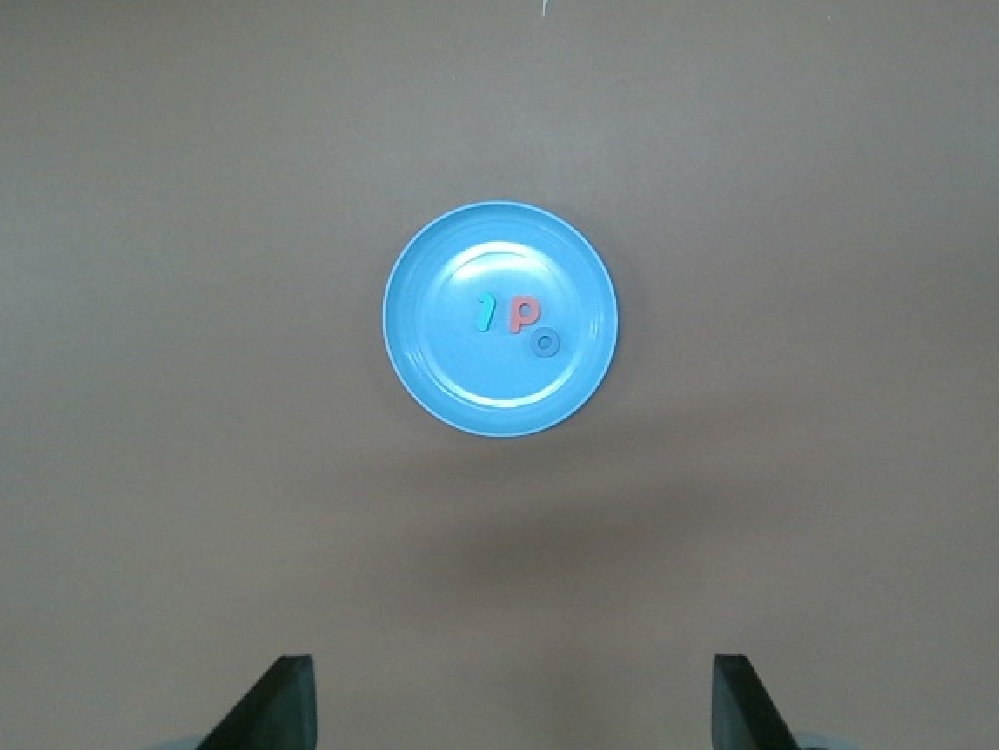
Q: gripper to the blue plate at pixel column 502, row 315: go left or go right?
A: left
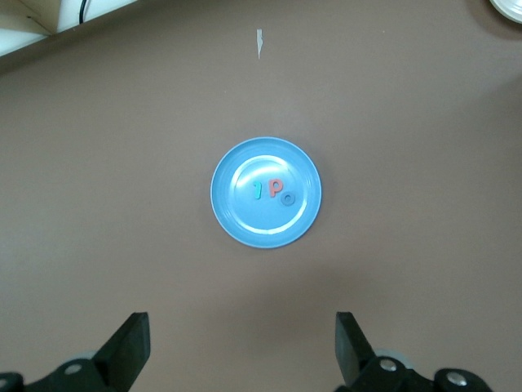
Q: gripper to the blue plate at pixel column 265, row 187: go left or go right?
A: right
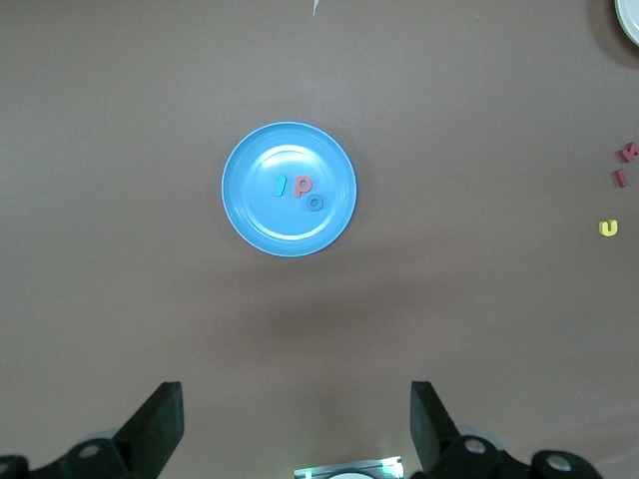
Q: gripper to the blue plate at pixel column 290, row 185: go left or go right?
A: left
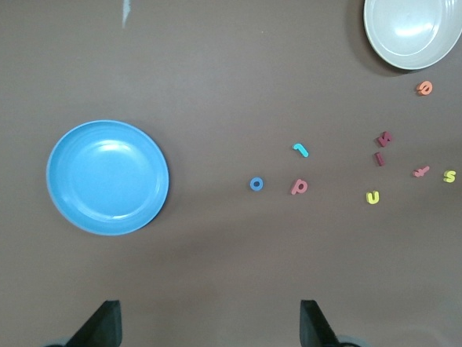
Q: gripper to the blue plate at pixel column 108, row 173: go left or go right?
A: left
